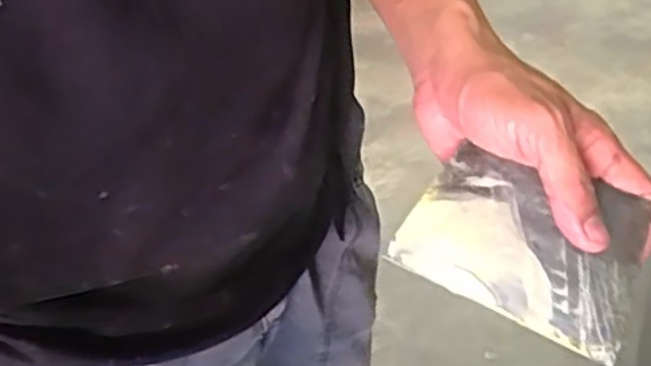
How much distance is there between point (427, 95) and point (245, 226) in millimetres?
126

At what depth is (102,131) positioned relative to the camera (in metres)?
0.31

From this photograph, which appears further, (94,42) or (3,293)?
(3,293)

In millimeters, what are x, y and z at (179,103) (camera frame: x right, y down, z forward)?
(-60, -33, 323)

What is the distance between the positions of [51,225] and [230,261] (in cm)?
14.3

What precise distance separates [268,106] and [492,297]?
15.0 centimetres

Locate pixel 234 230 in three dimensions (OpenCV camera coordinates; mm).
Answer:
(-51, 27, 435)

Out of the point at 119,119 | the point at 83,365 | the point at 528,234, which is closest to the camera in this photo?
the point at 119,119

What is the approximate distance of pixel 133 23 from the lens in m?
0.27

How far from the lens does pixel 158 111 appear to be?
1.046 feet

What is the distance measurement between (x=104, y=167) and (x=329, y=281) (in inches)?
15.38

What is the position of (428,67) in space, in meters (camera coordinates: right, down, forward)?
(0.057, -0.064, 0.427)

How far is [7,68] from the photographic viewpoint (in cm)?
26.0

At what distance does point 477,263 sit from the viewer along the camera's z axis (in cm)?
39.7

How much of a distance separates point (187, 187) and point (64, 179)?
0.08m

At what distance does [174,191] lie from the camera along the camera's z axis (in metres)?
0.37

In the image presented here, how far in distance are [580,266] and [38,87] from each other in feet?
0.87

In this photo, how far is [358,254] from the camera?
0.72 metres

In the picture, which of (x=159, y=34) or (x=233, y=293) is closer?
(x=159, y=34)

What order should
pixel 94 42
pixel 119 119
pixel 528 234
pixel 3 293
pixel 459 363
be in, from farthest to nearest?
pixel 459 363
pixel 528 234
pixel 3 293
pixel 119 119
pixel 94 42

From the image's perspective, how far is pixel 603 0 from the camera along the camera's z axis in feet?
7.16

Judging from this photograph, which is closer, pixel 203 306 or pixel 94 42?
pixel 94 42

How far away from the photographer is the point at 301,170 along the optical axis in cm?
46.8
